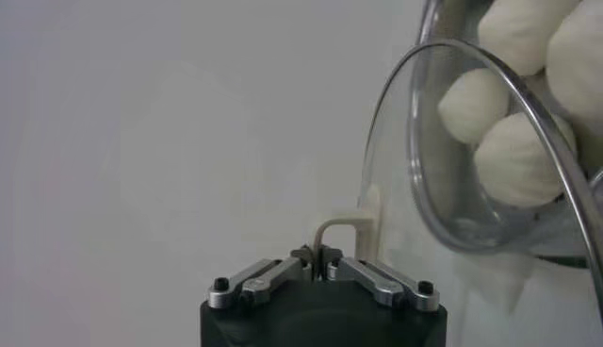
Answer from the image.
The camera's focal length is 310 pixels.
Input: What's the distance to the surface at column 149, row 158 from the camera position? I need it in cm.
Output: 59.1 cm
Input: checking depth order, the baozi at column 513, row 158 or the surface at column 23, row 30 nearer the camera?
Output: The baozi at column 513, row 158
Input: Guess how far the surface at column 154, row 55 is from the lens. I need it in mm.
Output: 550 mm
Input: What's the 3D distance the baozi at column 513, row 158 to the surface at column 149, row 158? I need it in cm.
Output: 57.8 cm
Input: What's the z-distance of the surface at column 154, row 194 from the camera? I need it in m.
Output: 0.603 m
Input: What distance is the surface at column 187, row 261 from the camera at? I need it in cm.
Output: 62.1 cm
